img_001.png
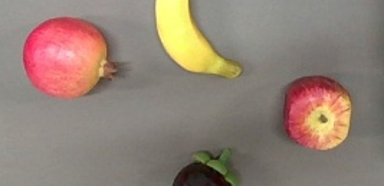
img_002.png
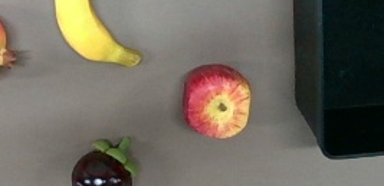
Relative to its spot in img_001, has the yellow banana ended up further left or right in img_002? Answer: left
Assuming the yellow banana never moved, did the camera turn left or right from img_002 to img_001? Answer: left
